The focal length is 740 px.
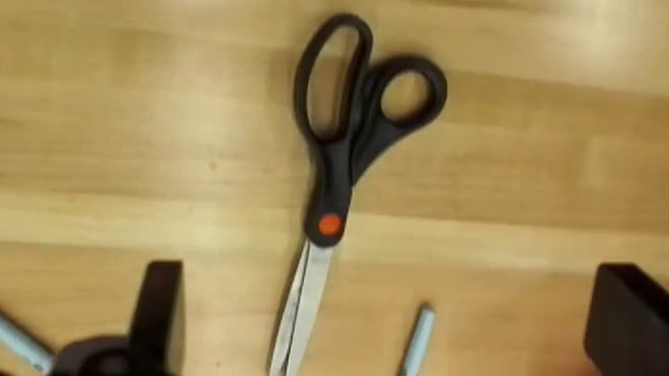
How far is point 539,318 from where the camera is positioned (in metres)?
0.437

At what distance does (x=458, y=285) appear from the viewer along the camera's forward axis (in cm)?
41.3

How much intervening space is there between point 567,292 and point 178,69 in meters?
0.253

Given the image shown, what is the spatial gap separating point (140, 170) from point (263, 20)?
0.089 meters

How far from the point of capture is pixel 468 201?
396mm

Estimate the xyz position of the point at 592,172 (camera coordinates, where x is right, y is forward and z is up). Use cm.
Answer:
(13.5, 41.1, 0.8)

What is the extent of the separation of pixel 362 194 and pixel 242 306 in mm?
84

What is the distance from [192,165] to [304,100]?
61mm

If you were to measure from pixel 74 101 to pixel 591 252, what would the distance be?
0.948ft

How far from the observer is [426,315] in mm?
409

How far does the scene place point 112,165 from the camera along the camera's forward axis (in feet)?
1.100

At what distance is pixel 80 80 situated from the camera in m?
0.319

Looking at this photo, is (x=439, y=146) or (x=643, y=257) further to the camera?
(x=643, y=257)

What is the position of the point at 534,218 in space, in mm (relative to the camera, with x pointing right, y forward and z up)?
(106, 412, -17)

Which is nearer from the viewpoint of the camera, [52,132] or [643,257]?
[52,132]

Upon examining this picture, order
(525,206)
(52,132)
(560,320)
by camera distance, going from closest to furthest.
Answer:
(52,132) < (525,206) < (560,320)

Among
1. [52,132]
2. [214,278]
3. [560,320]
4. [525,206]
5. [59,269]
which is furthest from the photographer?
[560,320]

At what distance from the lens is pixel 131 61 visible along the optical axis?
1.057 feet

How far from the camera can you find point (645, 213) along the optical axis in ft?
1.414

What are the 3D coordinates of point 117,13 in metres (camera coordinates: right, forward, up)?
(-0.094, 0.314, 0.075)

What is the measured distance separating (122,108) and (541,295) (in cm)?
25.4

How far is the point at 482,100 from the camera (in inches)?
14.90
